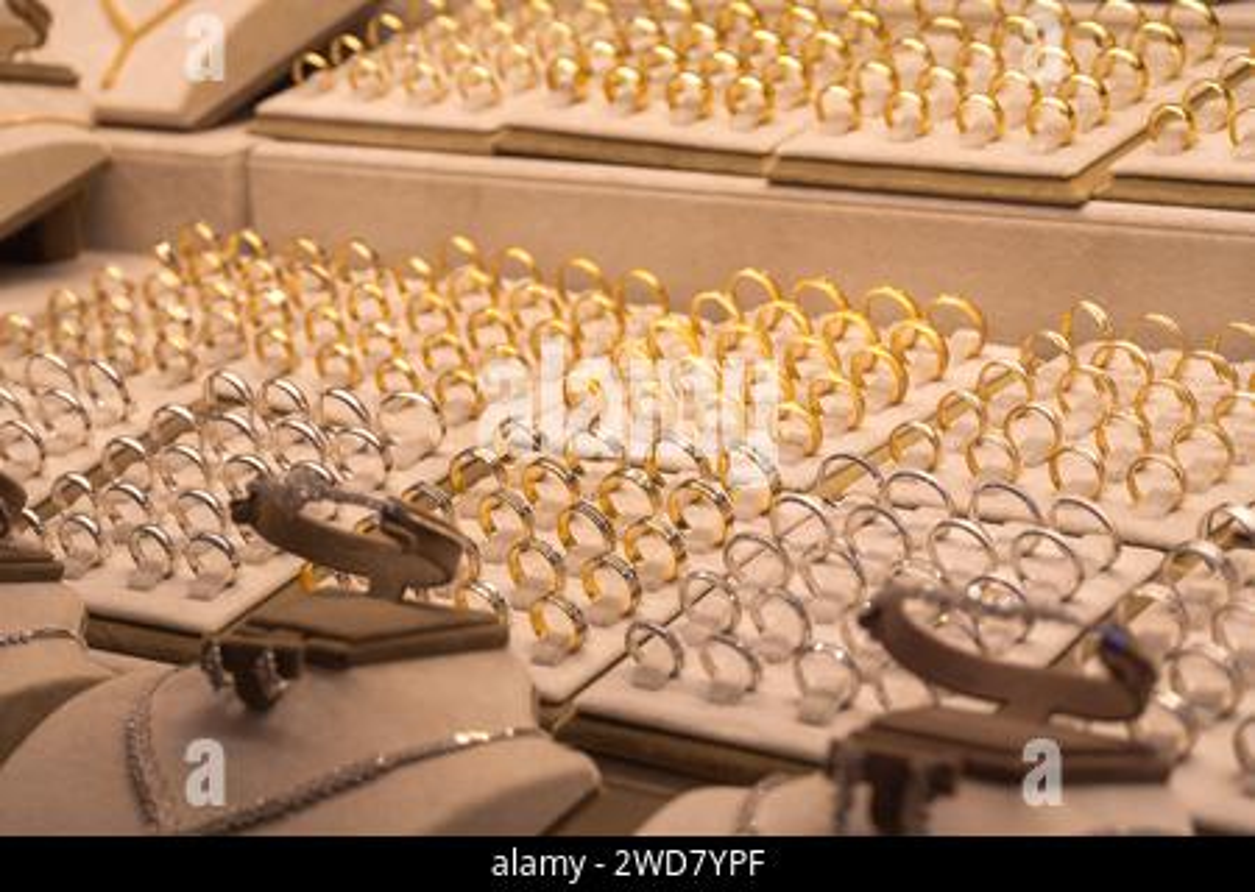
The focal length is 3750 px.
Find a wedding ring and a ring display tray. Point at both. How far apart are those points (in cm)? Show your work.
Wedding ring: at (1033, 550), depth: about 98.7 cm
Ring display tray: at (779, 698), depth: about 93.2 cm
Difference across the image: about 7.8 cm
Depth difference = 98.7 - 93.2 = 5.5 cm
Distance = sqrt(difference across the image^2 + depth difference^2) = sqrt(7.8^2 + 5.5^2) = 9.5 cm
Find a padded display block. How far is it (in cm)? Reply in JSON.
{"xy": [946, 815], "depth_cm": 81.4}
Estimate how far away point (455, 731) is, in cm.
87.6
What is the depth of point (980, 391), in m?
1.099
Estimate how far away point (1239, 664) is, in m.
0.910
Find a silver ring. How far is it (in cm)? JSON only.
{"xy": [1211, 662], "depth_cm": 91.0}
